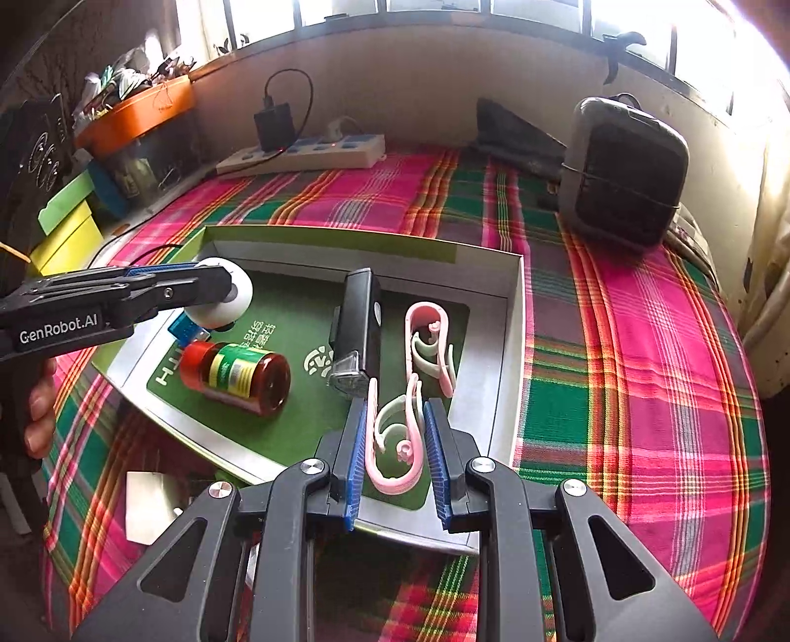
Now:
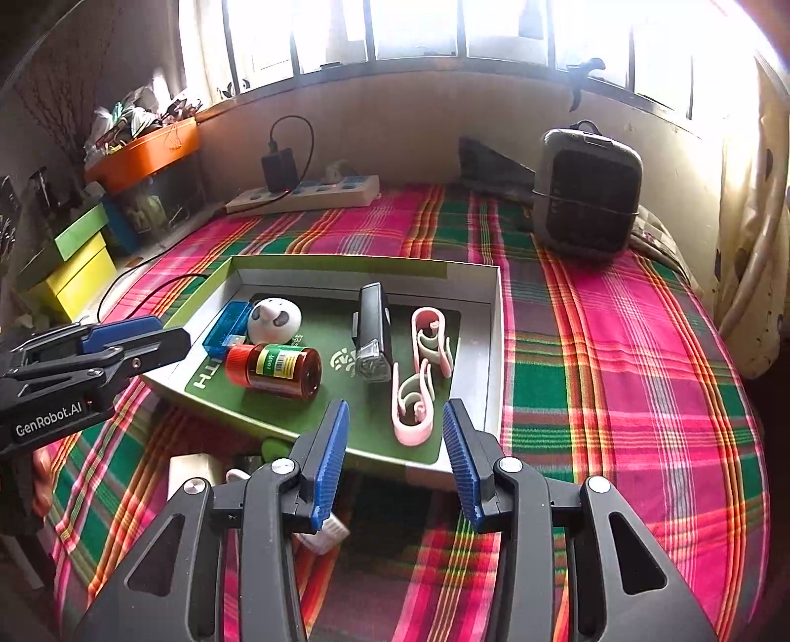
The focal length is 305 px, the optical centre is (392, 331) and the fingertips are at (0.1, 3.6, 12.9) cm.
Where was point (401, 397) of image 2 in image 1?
[379, 430]
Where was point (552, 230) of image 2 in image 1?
[582, 212]
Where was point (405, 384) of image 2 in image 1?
[385, 410]
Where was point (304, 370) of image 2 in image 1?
[265, 381]
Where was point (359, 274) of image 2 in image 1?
[349, 252]
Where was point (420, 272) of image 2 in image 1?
[424, 254]
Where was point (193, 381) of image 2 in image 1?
[156, 376]
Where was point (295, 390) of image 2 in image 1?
[252, 406]
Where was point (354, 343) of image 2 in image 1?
[332, 348]
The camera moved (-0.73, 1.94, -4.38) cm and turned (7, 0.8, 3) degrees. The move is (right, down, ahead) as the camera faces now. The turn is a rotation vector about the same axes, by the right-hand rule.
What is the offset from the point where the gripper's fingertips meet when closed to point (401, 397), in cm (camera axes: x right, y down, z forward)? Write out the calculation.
Same point in image 1: (379, 430)
Lens distortion: small
Without the rotation = (379, 430) rotated by (-7, -0.8, -3) degrees = (380, 474)
Disparity in y = 474 - 397 = 77 px
Pixels from centre = 474 - 331 = 143 px
Depth = (focal length × move down - pixels from centre × move ahead) / disparity = (305 × 1.94 - 143 × (-4.38)) / 77 = (591.7 - (-626.34)) / 77 = 1218.04 / 77 = 15.8 cm
Right of the camera = (x - centre x) × depth / focal length = (401 - 392) × 15.8 / 305 = 0.5 cm
Down from the camera = (y - centre y) × depth / focal length = (397 - 331) × 15.8 / 305 = 3.4 cm
Offset = (right, down, depth) - fingertips = (0.5, 3.4, 15.8) - (0.1, 3.6, 12.9) = (0.4, -0.2, 2.9) cm
Between the fingers? no
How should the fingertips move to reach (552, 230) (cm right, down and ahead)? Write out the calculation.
Same point in image 1: (582, 212)
Lens distortion: too large to triangulate
Depth by eye ≈ 27.2 cm
Right of the camera ≈ 16.5 cm
Down from the camera ≈ -10.5 cm
Offset = (right, down, depth) - fingertips = (16.5, -10.5, 27.2) - (0.1, 3.6, 12.9) = (16.4, -14.1, 14.3) cm
Between the fingers? no
